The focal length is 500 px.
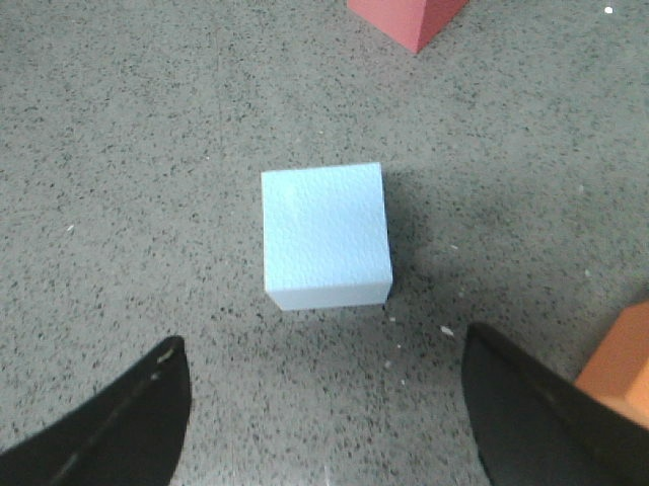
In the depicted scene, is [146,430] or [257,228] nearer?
[146,430]

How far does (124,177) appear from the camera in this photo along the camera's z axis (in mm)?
277

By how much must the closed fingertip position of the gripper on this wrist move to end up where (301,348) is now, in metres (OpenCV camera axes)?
(-0.013, 0.029, 0.141)

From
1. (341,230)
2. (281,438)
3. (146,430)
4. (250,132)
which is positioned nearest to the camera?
(146,430)

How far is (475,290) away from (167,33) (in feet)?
0.738

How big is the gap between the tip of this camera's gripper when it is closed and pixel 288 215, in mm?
101

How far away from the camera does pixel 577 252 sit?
0.853ft

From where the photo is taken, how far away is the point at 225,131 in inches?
11.00

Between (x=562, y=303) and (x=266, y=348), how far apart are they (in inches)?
6.02

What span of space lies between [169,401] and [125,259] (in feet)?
0.605

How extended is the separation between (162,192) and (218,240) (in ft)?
0.136

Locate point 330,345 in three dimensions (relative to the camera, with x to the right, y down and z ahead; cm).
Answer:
(0.4, 5.9, 25.7)

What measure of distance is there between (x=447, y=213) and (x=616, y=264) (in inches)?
3.48

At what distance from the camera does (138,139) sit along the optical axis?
0.281 meters

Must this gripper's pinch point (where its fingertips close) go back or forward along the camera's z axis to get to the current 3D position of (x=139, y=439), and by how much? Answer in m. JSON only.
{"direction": "back", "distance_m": 0.029}

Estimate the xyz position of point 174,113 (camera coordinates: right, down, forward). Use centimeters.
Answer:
(-8.3, -6.6, 28.3)

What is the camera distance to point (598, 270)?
0.258 meters

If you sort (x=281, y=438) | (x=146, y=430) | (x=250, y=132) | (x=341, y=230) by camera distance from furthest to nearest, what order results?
(x=250, y=132)
(x=281, y=438)
(x=341, y=230)
(x=146, y=430)

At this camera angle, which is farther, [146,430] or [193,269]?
[193,269]

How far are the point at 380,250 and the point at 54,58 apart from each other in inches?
8.96

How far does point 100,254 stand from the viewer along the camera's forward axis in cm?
27.0

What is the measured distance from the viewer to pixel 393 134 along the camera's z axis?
27.5cm

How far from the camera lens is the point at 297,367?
256 millimetres

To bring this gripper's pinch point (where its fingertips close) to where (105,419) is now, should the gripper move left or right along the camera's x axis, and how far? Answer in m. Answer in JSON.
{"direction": "left", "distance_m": 0.037}

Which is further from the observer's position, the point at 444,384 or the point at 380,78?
the point at 380,78

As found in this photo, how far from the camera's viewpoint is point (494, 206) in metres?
0.266

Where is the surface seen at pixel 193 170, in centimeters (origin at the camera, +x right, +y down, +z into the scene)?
(-7.1, -3.4, 27.6)
